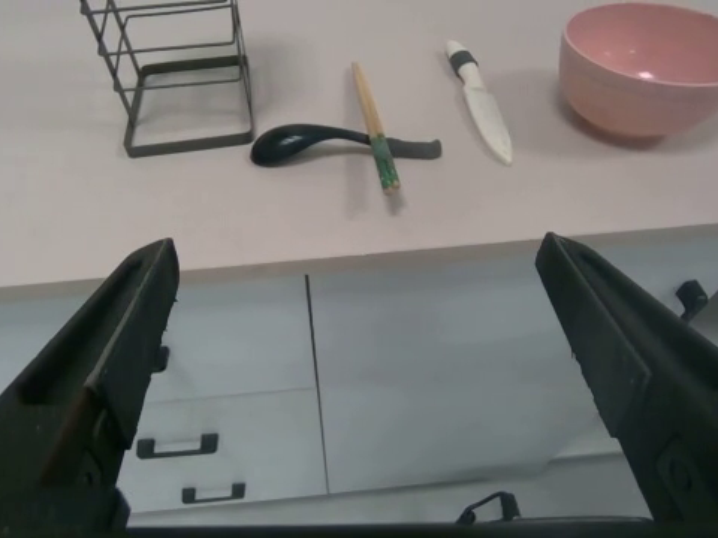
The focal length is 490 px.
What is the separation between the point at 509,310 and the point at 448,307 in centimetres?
6.4

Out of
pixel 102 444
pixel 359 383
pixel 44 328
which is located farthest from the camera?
pixel 359 383

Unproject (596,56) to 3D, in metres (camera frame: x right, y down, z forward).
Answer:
(0.228, -0.207, 0.496)

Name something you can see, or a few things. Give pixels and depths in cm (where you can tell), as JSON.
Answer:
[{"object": "pink bowl", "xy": [660, 66], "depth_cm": 49.0}, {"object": "black spoon", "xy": [287, 144], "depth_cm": 41.3}, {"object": "black wire rack", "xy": [180, 67]}, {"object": "white knife", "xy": [479, 99], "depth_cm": 49.0}]

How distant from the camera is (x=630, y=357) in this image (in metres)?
0.091

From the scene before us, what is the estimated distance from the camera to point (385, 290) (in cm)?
41.8

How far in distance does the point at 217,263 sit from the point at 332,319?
135 millimetres

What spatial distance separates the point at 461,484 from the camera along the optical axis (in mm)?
1032

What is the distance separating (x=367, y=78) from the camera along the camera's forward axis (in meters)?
0.532

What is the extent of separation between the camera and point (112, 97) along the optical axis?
498mm

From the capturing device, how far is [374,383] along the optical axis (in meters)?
0.567

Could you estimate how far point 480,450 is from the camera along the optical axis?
32.90 inches

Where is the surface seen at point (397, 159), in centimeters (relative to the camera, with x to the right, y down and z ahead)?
(3.2, -9.5, 43.3)

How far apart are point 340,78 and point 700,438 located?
0.515m

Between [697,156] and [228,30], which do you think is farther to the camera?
[228,30]

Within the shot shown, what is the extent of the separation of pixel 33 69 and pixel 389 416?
603 millimetres

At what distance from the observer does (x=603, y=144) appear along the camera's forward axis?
18.14 inches

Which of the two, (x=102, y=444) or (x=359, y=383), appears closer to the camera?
(x=102, y=444)
